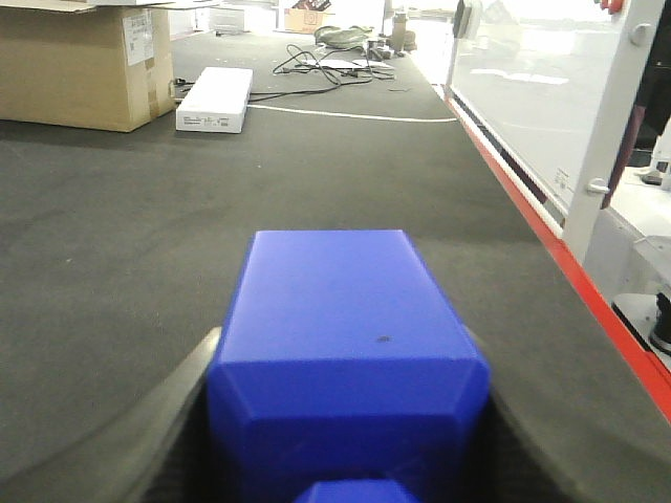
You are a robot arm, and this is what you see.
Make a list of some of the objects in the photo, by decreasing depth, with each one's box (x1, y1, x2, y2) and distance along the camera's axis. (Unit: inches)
black cable: [175, 44, 395, 103]; 87.5 in
white rectangular box: [176, 67, 253, 133]; 47.4 in
brown cardboard box: [0, 0, 174, 131]; 40.6 in

